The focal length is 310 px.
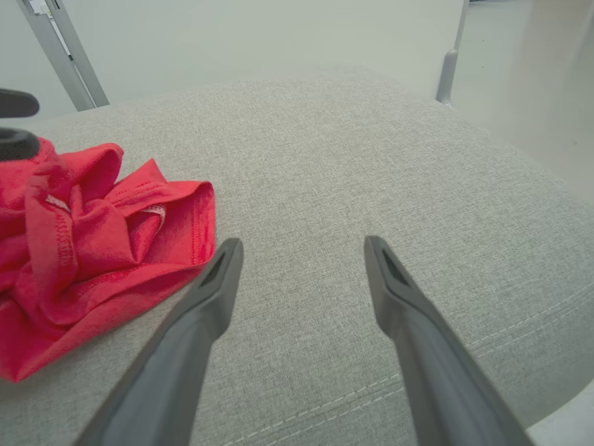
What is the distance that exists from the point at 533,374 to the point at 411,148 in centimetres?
19.6

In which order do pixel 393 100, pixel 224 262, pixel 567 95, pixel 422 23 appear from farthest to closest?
pixel 567 95 > pixel 422 23 > pixel 393 100 > pixel 224 262

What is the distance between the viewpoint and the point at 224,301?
85 millimetres

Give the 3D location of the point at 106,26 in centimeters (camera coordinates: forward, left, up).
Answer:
(62.5, 40.7, 42.0)

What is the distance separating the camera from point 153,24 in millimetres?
649

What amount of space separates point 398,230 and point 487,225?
6.6cm

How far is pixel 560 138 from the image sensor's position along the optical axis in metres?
1.009

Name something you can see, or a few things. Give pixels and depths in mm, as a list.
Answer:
- garment [51,247]: 147 mm

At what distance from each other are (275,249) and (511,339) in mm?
159

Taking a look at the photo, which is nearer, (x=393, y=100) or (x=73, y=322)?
(x=73, y=322)

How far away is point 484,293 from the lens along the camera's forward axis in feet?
0.639

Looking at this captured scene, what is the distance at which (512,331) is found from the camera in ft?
0.621

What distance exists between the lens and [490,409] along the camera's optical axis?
0.055 meters

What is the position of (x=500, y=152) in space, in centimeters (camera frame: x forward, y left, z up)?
(28.9, -19.3, 6.7)

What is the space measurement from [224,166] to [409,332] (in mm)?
231

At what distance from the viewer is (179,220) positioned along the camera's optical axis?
0.705 ft

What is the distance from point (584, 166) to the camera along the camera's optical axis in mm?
880

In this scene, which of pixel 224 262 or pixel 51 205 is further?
pixel 51 205
